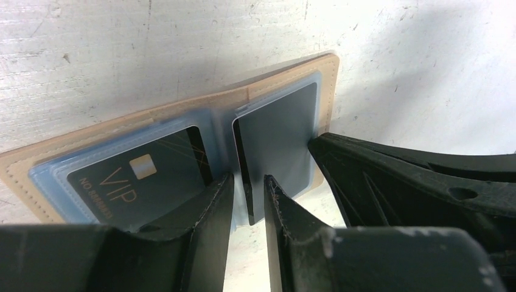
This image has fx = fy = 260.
Query: For alignment with the gripper, which side of the frame should the dark card be shifted toward?
Result: Right
Query: Determine if the dark card sits right or left of the beige card holder seen at (18, 159) in the picture.
Result: Right
